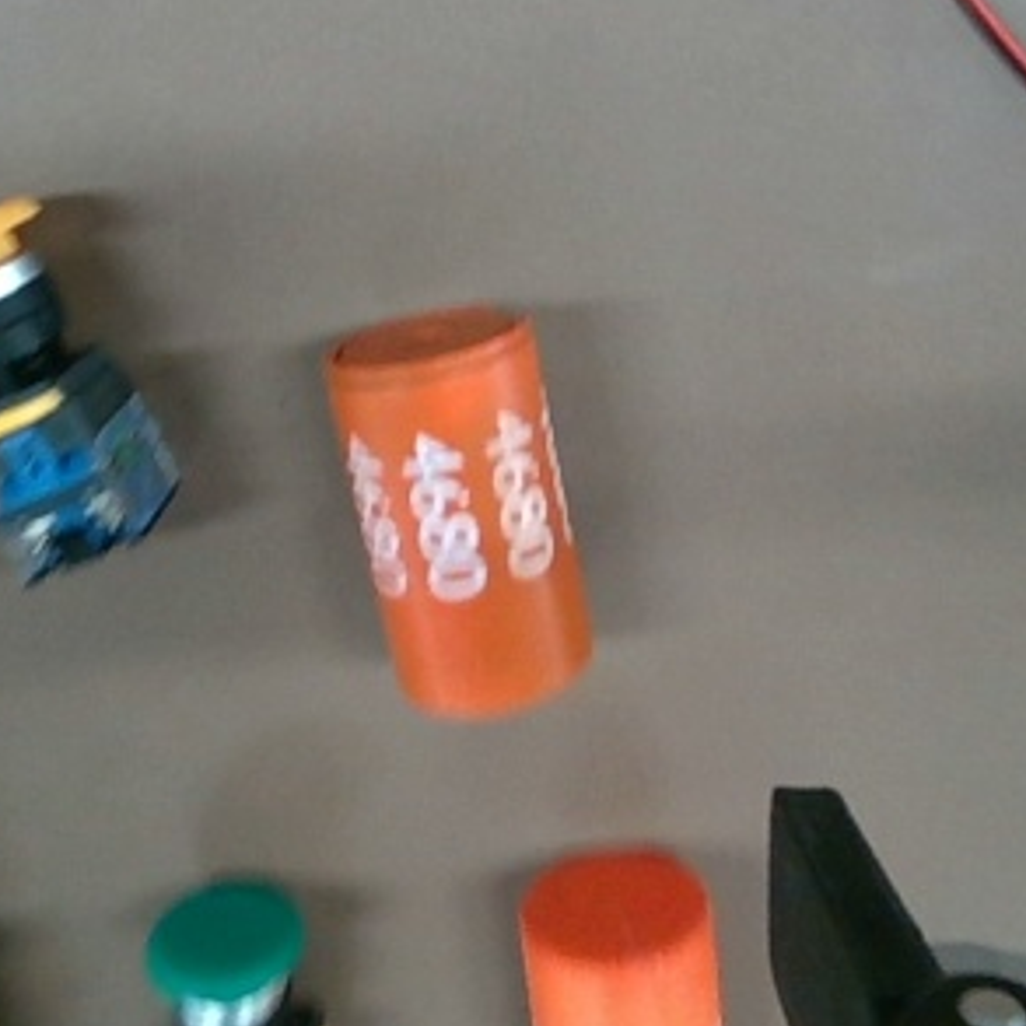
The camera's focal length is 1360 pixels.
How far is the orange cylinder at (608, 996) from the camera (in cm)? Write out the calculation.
True span ~ 4.4 cm
Edges: (530, 1001), (719, 989)
Apparent span = sqrt((719 - 530)**2 + (1001 - 989)**2) = 189 px
Distance from the camera = focal length * true span / apparent span = 1360 * 4.4 / 189 = 31.7 cm
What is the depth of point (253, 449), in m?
0.324
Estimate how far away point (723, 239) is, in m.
0.307
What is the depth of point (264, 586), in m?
0.332
